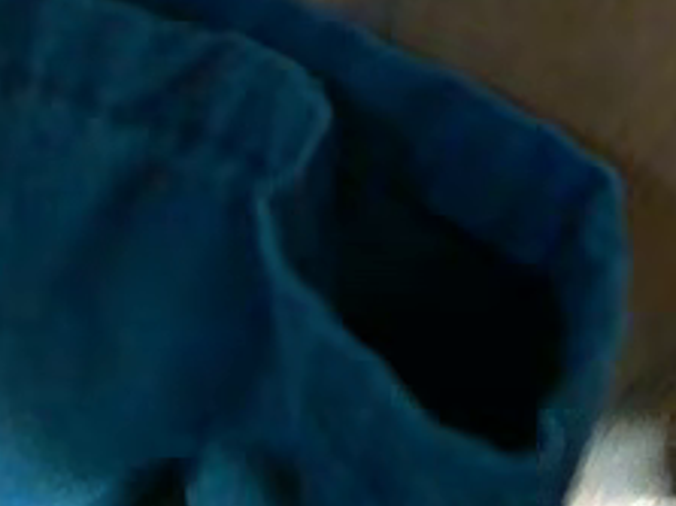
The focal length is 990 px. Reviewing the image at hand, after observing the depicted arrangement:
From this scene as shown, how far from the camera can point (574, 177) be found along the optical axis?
0.085 metres

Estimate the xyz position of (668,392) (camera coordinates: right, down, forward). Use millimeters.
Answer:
(33, 14, 95)

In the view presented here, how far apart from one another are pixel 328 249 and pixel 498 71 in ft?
0.072

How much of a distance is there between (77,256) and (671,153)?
5.5 cm

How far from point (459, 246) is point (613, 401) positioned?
0.024 m

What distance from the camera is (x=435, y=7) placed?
0.274 feet

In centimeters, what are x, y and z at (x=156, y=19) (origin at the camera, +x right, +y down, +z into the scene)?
(-1.5, -2.0, 8.4)

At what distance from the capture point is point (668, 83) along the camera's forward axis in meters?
0.082

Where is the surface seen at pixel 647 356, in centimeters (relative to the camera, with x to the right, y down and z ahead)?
(3.0, 1.0, 9.4)

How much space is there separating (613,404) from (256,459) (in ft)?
0.117

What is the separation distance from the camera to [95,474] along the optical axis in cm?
10.4

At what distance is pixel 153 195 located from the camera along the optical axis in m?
0.090

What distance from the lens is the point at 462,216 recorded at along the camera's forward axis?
0.284 ft

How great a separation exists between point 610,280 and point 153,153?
4.2cm

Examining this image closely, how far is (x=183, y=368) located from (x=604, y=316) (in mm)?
40

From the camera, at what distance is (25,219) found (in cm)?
9.3

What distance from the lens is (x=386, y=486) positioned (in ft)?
0.302

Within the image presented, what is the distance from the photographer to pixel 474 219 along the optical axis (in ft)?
0.283
